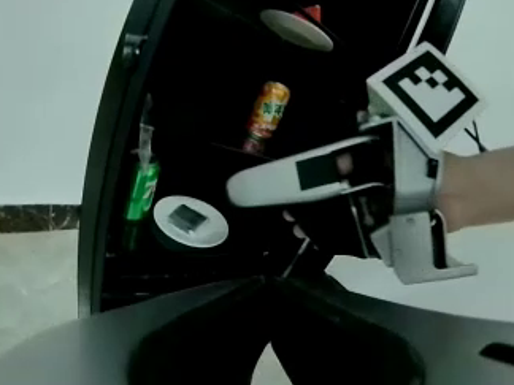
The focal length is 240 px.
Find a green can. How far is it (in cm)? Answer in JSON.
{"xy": [141, 190], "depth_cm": 36.1}
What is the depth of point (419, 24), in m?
0.324
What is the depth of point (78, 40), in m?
0.365
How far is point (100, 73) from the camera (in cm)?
41.7
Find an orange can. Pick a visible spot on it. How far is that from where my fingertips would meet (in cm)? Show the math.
Where the fingertips would meet: at (277, 275), depth ≈ 11.0 cm
Orange can: at (268, 114), depth ≈ 45.2 cm
Forward = object depth − fingertip depth = 45.2 − 11.0 = 34.2 cm
Right of the fingertips ≈ 0.7 cm
Down from the fingertips ≈ -15.0 cm
Distance = √(forward² + right² + down²) = √(34.2² + 0.7² + (-15.0)²) = 37.4 cm
